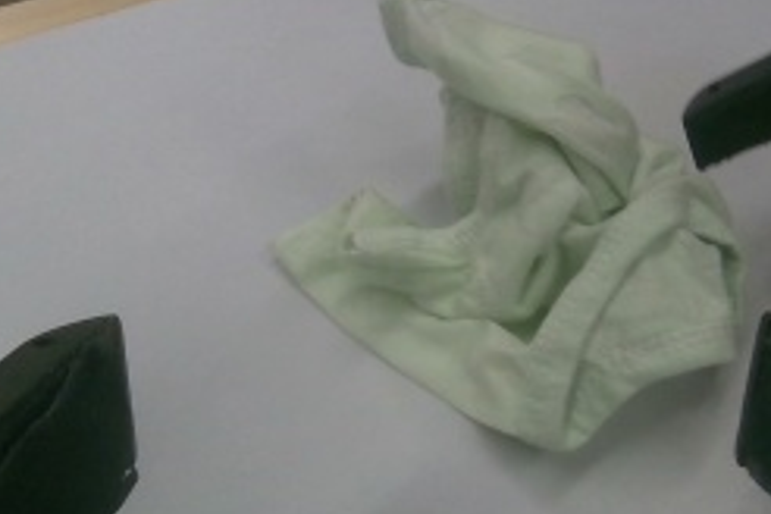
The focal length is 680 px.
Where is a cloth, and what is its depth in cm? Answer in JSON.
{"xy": [531, 286], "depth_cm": 18.2}
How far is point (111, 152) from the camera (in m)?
0.261
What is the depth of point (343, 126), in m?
0.277
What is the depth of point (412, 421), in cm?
17.7
